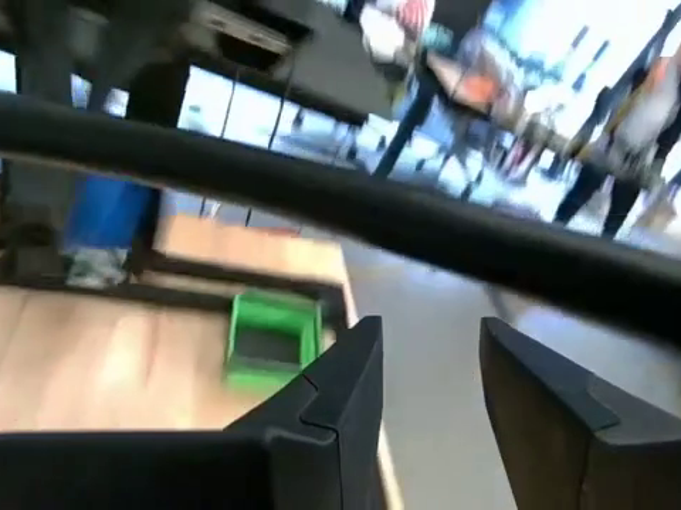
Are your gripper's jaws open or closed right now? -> Open
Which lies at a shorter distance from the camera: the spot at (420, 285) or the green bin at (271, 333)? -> the green bin at (271, 333)
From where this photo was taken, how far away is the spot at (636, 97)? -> 3.15m
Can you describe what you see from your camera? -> A blurry view past two dark gripper jaws and a black bar shows a wooden tabletop with a green container, with people and a bright room in the background.
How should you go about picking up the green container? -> Grip it gently by one of its side walls and keep it level as you lift.
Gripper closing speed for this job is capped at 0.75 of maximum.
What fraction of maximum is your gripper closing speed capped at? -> 0.75 of maximum
